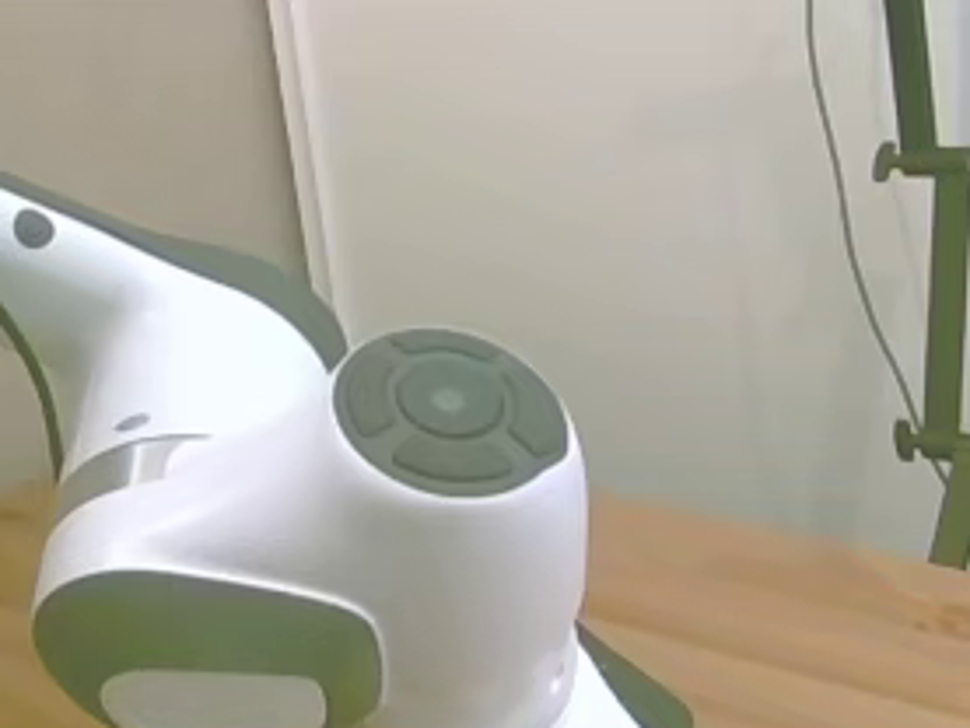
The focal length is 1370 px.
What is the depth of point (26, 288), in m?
0.477
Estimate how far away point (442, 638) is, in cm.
42.1
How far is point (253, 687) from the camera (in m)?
0.414
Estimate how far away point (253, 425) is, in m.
0.427
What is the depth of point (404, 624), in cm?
42.0
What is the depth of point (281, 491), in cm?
40.7
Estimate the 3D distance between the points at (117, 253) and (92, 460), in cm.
7.8
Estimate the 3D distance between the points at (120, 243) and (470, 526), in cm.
17.5
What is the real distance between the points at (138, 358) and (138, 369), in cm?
0.6
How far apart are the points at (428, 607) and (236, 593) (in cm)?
5.8
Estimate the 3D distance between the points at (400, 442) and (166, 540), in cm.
7.9
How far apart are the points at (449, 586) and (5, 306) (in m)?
0.188
